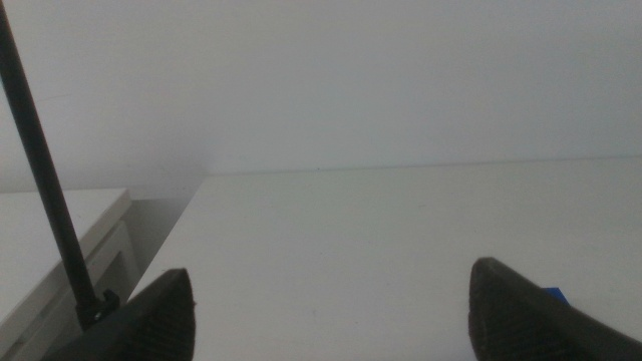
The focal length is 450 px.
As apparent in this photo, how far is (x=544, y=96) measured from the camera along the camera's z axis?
22.92 inches

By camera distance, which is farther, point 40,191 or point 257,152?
point 257,152

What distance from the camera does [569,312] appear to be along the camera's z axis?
8.7 cm

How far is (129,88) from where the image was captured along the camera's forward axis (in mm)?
607

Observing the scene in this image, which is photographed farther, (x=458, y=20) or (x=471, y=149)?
(x=471, y=149)

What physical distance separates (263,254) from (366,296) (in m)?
0.128

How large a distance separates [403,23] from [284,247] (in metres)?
0.304

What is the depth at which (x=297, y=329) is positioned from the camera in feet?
1.207

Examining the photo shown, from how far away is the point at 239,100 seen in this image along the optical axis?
0.606m

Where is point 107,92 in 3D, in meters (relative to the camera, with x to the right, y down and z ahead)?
(-0.292, -0.121, 0.611)

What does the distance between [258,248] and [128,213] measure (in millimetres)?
308

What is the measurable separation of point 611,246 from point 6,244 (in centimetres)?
66.2

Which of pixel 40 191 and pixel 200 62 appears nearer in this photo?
pixel 40 191

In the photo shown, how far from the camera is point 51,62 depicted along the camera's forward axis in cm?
59.7

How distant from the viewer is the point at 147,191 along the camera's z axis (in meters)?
0.676

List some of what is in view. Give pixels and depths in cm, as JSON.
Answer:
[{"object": "thin black rod", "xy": [41, 171], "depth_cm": 42.0}]

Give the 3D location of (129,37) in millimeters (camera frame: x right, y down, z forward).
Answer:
(-248, -184, 577)

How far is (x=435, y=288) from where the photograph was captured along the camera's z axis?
40.0 cm
